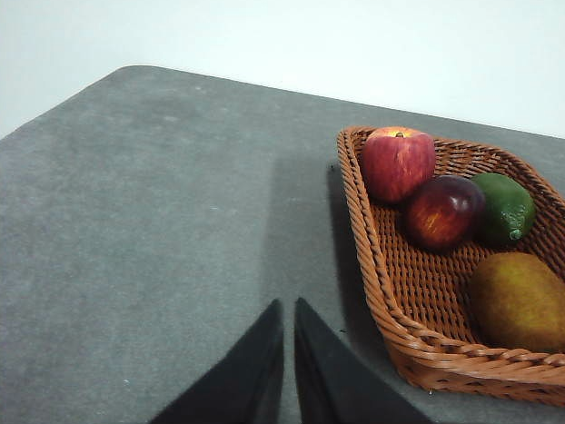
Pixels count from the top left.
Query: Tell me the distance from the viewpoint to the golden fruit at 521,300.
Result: Approx. 24.6 centimetres
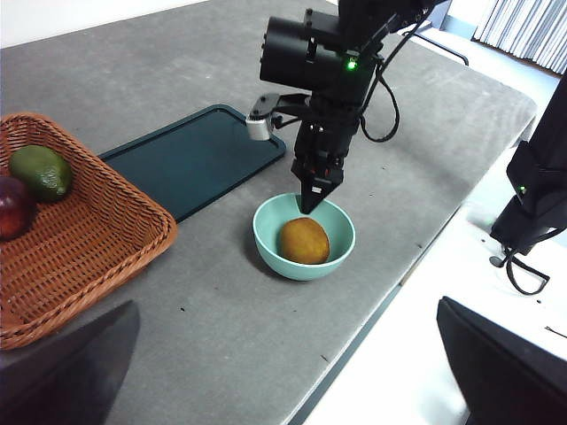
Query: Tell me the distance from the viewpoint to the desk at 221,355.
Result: Approx. 40.3 centimetres
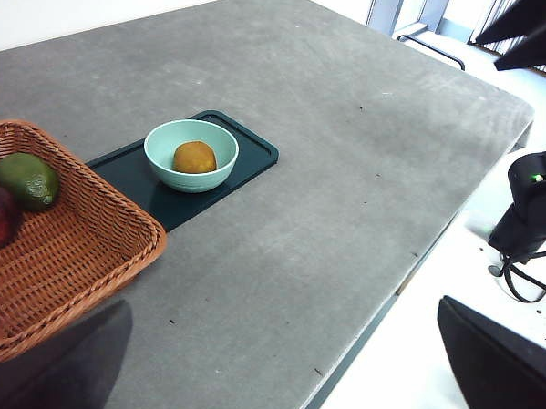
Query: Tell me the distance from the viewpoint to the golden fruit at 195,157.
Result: Approx. 54.7 centimetres
